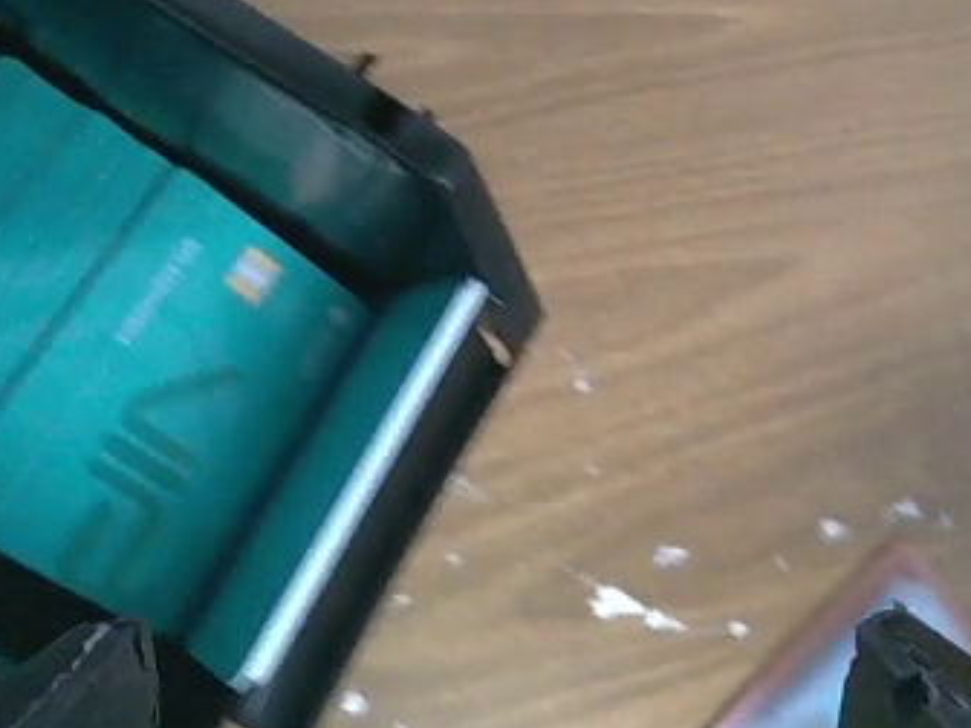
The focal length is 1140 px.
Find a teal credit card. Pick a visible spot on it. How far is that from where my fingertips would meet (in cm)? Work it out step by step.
Where the fingertips would meet: pixel (496, 690), depth: about 9.5 cm
Teal credit card: pixel (117, 472), depth: about 23.4 cm
Ahead = object depth - fingertip depth = 23.4 - 9.5 = 13.9 cm
Right of the fingertips: about -7.7 cm
Down from the fingertips: about 0.5 cm
Distance = sqrt(ahead^2 + right^2 + down^2) = sqrt(13.9^2 + (-7.7)^2 + 0.5^2) = 15.9 cm
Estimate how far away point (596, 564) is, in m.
0.279
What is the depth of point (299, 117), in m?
0.201
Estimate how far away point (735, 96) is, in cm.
31.7
